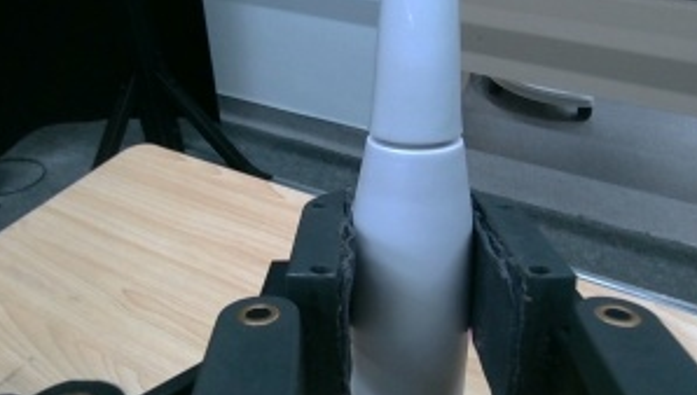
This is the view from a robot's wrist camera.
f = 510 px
How much distance separates the camera from the white plastic electric toothbrush located at (410, 225)?
[a] 1.9 inches
[b] 10.5 inches
[c] 3.4 inches
[d] 6.0 inches

c

From the spot at pixel (206, 61), how far is the white plastic electric toothbrush located at (410, 225)?
[a] 64.4 inches
[b] 132.9 inches

a

I need to know: is the spot at pixel (192, 335) over 23 inches from the camera?
[a] Yes
[b] No

b

quick check: the spot at pixel (64, 50) or the spot at pixel (674, 269) closer to cam?
[a] the spot at pixel (674, 269)
[b] the spot at pixel (64, 50)

a

From the viewpoint of this shot, is the spot at pixel (206, 61) under 40 inches away?
[a] Yes
[b] No

b

Tell me how far into the scene the spot at pixel (677, 99) sits, measured from the camera.
[a] 79.1 inches
[b] 45.1 inches

b

